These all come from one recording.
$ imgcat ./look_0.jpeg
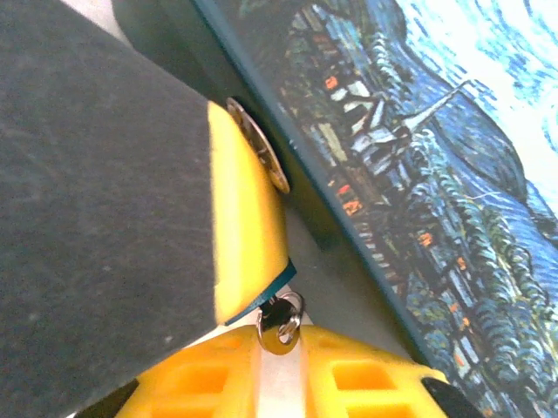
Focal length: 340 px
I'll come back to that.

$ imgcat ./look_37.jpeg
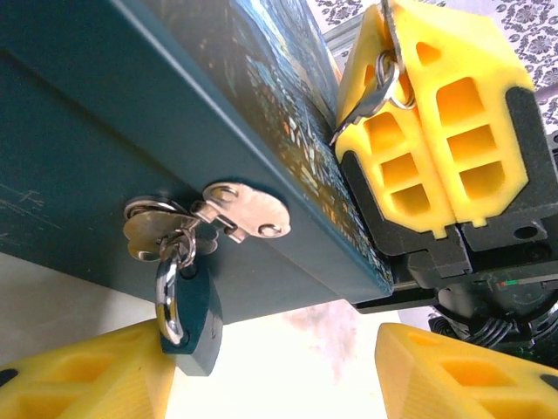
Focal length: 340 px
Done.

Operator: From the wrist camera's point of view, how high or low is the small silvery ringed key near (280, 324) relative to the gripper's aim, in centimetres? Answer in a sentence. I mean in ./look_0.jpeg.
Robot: In the tool frame, the up-or-down offset from the tool line to the small silvery ringed key near (280, 324) is 0.7 centimeters up.
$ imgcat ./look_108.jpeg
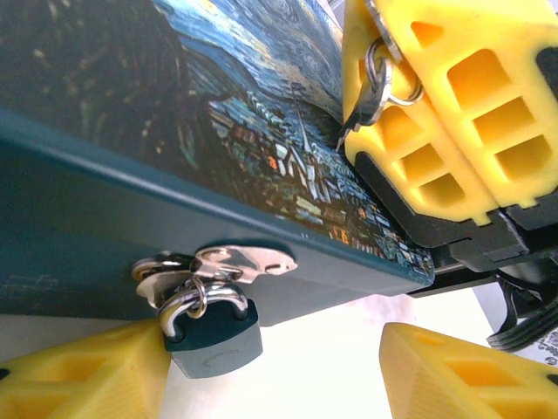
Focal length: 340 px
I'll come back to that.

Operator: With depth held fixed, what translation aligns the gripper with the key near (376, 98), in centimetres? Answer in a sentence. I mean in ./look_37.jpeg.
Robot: In the wrist camera view, aligning the jaws with the key near (376, 98) takes a move of 2.5 centimeters right and 6.0 centimeters up.
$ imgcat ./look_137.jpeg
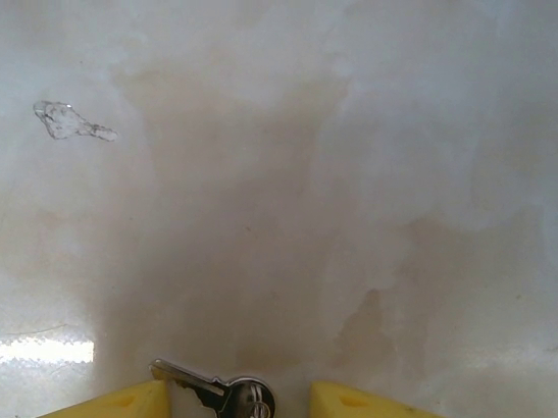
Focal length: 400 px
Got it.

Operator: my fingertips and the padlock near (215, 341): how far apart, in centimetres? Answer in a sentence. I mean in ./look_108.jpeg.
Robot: The straight-line distance between the gripper tips and the padlock near (215, 341) is 2.0 centimeters.
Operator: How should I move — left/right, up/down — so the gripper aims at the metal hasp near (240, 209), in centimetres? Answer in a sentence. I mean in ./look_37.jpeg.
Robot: Aligning the claw with the metal hasp near (240, 209) in the gripper frame takes 0.7 centimeters left and 4.3 centimeters up.
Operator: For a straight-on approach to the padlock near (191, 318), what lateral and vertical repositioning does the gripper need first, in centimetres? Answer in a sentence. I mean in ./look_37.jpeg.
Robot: The sideways and vertical offset from the gripper's axis to the padlock near (191, 318) is 2.1 centimeters left and 1.1 centimeters up.
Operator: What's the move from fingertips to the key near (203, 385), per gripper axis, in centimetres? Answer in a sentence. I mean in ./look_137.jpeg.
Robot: The fingertips will meet the key near (203, 385) after a gripper-frame move of 0.8 centimeters left, 0.5 centimeters up and 0.0 centimeters back.
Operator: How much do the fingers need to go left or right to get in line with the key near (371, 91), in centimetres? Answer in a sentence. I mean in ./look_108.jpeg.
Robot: The side offset from the fingertips to the key near (371, 91) works out to 2.1 centimeters right.
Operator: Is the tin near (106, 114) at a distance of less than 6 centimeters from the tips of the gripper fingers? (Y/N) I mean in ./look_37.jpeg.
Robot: N
